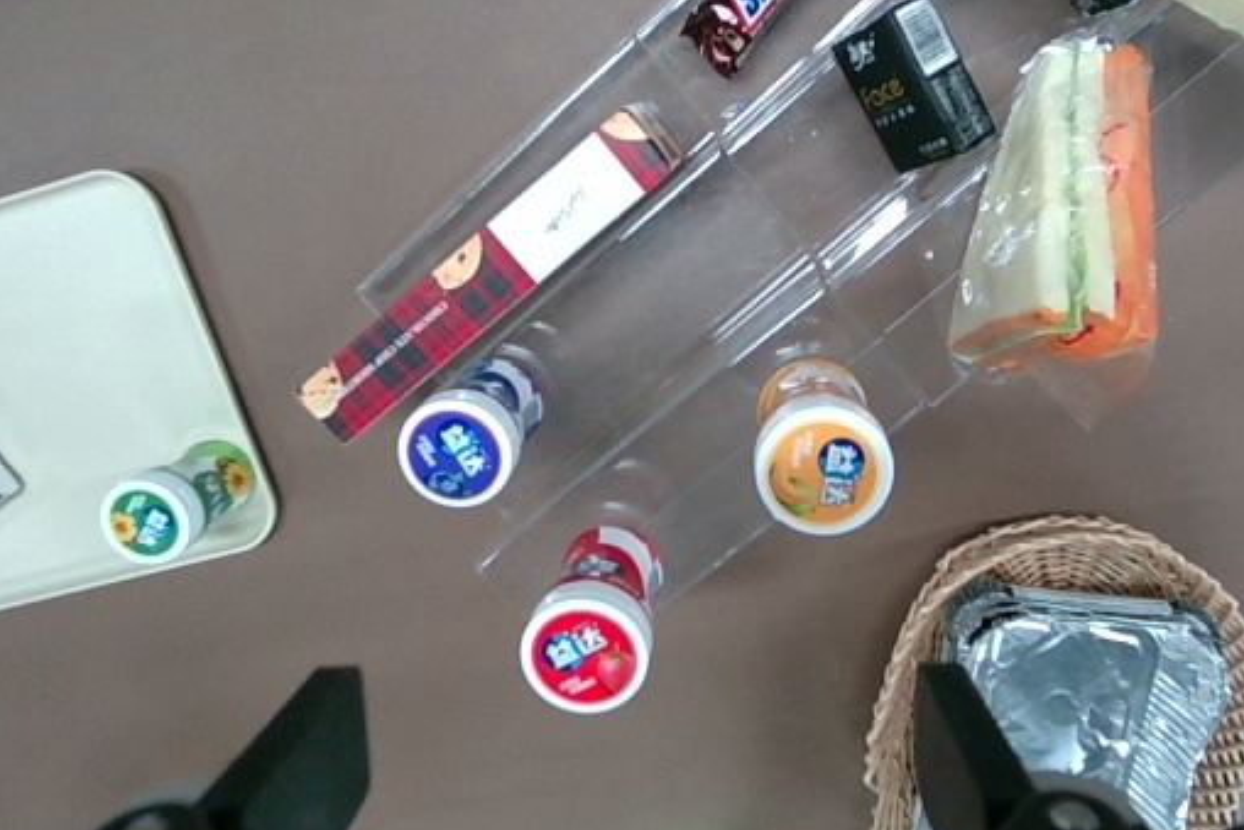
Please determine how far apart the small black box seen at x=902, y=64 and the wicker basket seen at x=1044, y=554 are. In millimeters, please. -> 314
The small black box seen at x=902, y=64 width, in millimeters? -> 51
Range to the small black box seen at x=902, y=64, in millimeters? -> 421
